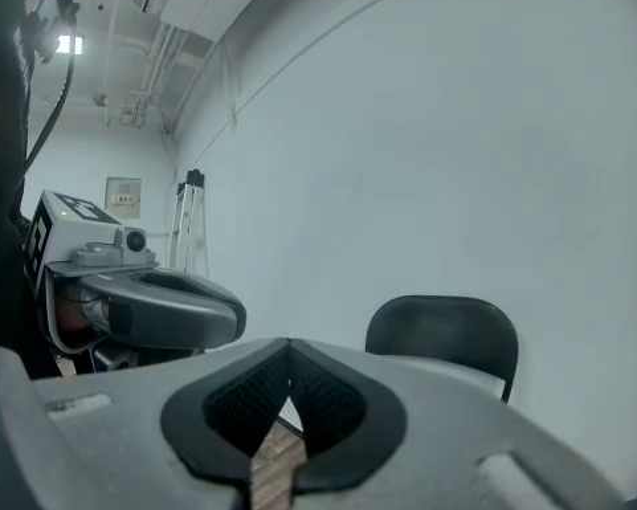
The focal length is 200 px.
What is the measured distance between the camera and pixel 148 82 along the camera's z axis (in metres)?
1.318

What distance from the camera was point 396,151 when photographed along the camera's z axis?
0.553 meters

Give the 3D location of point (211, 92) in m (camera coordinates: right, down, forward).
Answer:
(-1.007, -1.594, 1.408)

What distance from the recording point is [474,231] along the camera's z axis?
18.01 inches

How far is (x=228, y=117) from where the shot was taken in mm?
1199

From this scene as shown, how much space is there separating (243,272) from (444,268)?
105.3cm

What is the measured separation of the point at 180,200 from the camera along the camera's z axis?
1558 millimetres

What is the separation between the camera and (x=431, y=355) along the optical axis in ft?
1.751

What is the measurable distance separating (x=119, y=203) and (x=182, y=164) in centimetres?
106.7

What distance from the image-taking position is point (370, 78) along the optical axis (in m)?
0.548

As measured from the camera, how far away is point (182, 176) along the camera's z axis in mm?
1982

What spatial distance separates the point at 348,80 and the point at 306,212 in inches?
21.84

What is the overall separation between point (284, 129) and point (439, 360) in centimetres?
111.0

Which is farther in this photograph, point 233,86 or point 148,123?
point 148,123

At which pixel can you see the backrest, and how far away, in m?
[442, 331], 0.513 m

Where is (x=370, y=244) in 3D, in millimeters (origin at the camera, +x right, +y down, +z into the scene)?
(171, -34, 657)

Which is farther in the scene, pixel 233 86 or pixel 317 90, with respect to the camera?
pixel 233 86

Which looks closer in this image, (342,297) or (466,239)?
(466,239)
